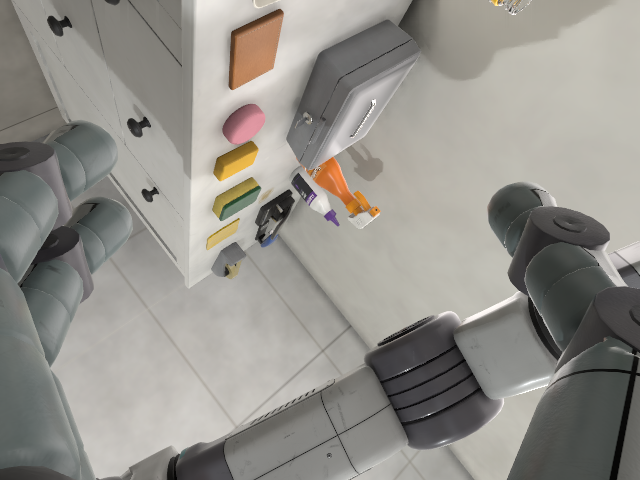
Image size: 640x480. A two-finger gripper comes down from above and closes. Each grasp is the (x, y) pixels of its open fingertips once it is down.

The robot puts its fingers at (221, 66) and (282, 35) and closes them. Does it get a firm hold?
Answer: Yes

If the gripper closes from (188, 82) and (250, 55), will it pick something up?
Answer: No

